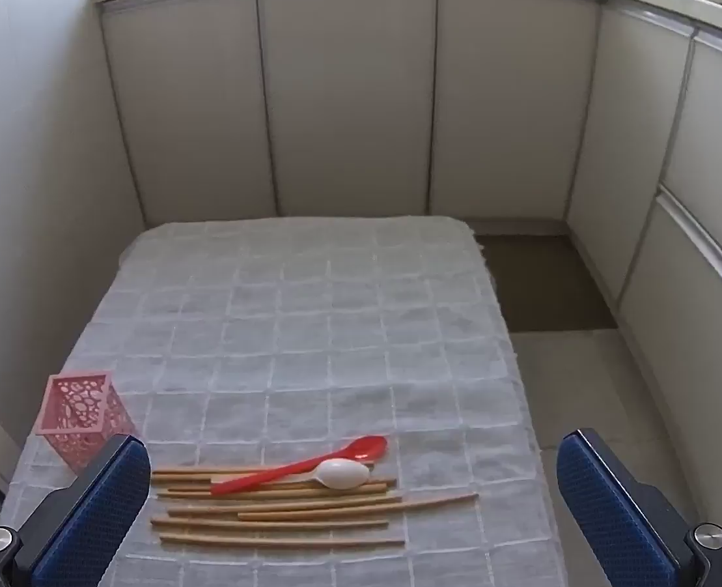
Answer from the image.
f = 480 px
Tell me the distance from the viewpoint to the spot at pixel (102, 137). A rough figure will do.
96 centimeters
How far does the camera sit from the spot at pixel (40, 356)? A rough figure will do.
76 centimeters
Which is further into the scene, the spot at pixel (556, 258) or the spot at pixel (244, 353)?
the spot at pixel (556, 258)
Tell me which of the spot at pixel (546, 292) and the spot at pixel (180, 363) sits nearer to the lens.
the spot at pixel (180, 363)
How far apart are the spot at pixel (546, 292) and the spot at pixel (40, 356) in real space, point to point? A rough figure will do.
113 centimeters
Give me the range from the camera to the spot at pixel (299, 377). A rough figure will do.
56 centimeters
